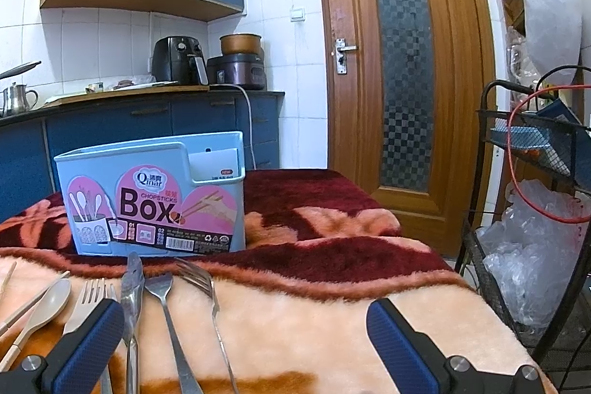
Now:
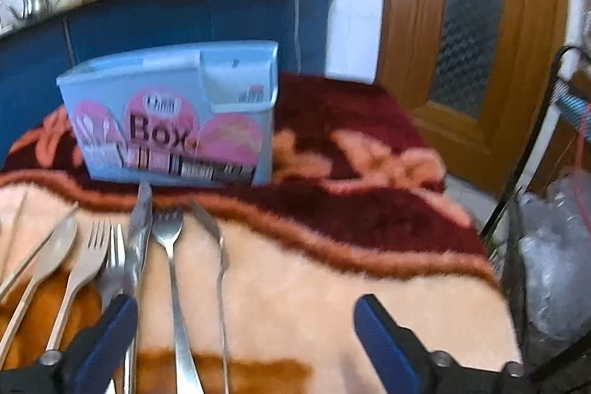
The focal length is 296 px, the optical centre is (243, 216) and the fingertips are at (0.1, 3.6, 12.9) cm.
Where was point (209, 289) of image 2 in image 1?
[205, 329]
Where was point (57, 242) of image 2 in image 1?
[51, 299]
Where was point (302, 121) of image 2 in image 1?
[266, 204]
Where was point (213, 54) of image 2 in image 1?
[189, 142]
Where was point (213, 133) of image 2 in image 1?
[194, 206]
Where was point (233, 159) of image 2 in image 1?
[212, 230]
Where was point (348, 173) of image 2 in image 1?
[313, 236]
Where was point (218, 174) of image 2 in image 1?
[199, 244]
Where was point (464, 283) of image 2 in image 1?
[436, 290]
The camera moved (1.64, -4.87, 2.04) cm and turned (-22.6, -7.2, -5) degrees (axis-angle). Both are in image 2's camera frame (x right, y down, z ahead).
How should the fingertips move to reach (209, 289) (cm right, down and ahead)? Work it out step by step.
In image 1: (205, 329)
Lens distortion: small
With the camera's turn undone = (205, 329) rotated by (22.6, 7.2, 5) degrees = (240, 205)
Disparity in y = 205 - 289 = -84 px
Pixels from centre = 205 - 216 = -11 px
Depth = (focal length × move down - pixels from centre × move ahead) / disparity = (296 × (-4.87) - (-11) × 2.04) / (-84) = (-1441.52 - (-22.44)) / (-84) = -1419.08 / (-84) = 16.9 cm
Right of the camera = (x - centre x) × depth / focal length = (209 - 243) × 16.9 / 296 = -1.9 cm
Down from the camera = (y - centre y) × depth / focal length = (289 - 216) × 16.9 / 296 = 4.2 cm
From the fingertips = (right, down, depth) - fingertips = (-1.9, 4.2, 16.9) - (0.1, 3.6, 12.9) = (-2.0, 0.6, 4.0) cm
Would closing now pinch that exact spot? no
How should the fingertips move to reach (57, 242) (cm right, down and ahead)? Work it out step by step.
In image 1: (51, 299)
Lens distortion: too large to triangulate
Estimated depth ≈ 19.6 cm
Right of the camera ≈ -14.5 cm
Down from the camera ≈ 2.0 cm
From the fingertips = (right, down, depth) - fingertips = (-14.5, 2.0, 19.6) - (0.1, 3.6, 12.9) = (-14.6, -1.6, 6.7) cm
Would closing now pinch that exact spot? no
